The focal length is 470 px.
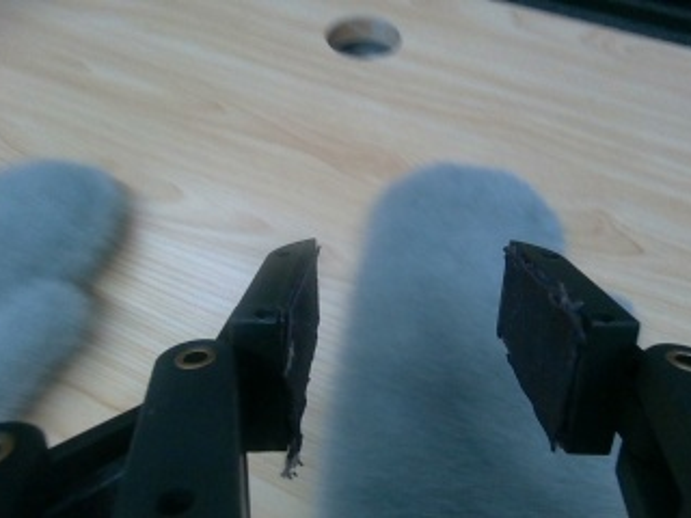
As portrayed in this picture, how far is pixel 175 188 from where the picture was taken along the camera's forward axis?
23.7 centimetres

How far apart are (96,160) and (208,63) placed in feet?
0.317

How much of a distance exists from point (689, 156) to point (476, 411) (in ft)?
0.660

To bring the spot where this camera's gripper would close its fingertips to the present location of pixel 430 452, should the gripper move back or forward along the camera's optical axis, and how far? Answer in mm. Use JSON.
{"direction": "forward", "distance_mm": 42}

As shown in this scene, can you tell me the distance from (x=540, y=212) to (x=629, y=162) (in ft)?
0.311

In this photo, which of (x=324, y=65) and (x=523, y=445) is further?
(x=324, y=65)

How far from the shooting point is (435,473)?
15.2 cm

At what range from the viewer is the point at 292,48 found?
0.305 meters

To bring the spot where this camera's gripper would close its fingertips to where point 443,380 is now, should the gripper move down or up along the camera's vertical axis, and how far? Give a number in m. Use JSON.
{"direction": "down", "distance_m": 0.035}

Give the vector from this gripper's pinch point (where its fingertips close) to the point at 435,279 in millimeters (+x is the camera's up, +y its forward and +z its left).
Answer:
(-1, 60, -20)

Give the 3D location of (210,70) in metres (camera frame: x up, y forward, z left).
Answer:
(0.117, 0.293, 0.083)

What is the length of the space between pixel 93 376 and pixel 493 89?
25.7 centimetres

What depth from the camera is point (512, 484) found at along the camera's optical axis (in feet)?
0.492

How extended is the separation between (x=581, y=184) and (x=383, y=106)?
0.117 metres

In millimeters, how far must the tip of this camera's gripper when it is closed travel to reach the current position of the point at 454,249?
73

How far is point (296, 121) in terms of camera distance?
26.5 centimetres

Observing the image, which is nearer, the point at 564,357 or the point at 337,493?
the point at 564,357

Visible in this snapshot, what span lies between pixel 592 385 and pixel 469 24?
31.2 cm

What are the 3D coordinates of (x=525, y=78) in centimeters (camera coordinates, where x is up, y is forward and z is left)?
(11.2, 28.6, -11.2)

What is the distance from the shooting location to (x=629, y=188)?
23.4 centimetres

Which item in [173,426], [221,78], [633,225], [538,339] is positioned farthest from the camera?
[221,78]

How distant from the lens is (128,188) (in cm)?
23.7

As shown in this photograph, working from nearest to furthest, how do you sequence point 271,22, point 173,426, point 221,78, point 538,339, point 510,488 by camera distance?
point 173,426, point 538,339, point 510,488, point 221,78, point 271,22

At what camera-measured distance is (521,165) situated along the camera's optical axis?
244 mm

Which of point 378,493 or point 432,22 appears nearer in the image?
point 378,493

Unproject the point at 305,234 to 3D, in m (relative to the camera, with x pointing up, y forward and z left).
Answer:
(0.012, 0.220, 0.018)

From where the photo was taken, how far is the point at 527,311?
9.1 cm
